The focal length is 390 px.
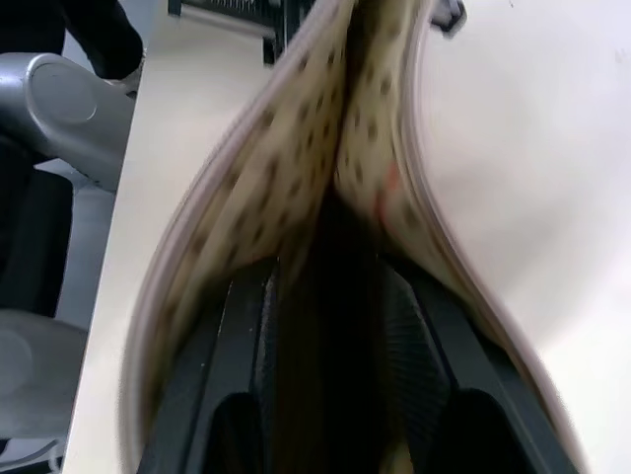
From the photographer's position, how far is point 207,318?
0.223 feet

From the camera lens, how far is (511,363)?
0.062m

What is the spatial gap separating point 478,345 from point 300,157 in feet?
0.172

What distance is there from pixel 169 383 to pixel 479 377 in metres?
0.047

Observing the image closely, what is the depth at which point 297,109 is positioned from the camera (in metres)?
0.081

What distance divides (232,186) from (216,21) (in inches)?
4.44

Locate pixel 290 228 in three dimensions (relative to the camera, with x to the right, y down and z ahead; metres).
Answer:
(-0.005, -0.002, 0.099)

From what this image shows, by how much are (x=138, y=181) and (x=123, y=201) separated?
1.3cm

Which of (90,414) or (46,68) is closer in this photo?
(90,414)

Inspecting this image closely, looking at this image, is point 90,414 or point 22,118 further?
point 22,118

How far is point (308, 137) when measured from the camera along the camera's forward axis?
0.286 ft

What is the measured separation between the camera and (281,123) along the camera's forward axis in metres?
0.079

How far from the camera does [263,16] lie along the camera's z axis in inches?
6.06

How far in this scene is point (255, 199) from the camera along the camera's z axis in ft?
0.262

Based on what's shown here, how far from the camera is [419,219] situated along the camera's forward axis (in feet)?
0.244

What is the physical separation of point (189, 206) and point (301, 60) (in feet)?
0.117

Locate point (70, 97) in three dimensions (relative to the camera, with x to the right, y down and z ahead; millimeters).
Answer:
(-214, -124, 343)

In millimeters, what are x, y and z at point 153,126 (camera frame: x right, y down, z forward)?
(-81, -57, 201)

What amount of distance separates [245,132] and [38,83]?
13.64 inches

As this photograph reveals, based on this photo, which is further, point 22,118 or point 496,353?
point 22,118

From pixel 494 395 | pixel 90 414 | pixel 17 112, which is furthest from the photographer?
pixel 17 112

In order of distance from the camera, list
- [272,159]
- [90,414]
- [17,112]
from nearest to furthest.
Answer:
[272,159] < [90,414] < [17,112]

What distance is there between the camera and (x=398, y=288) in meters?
0.077
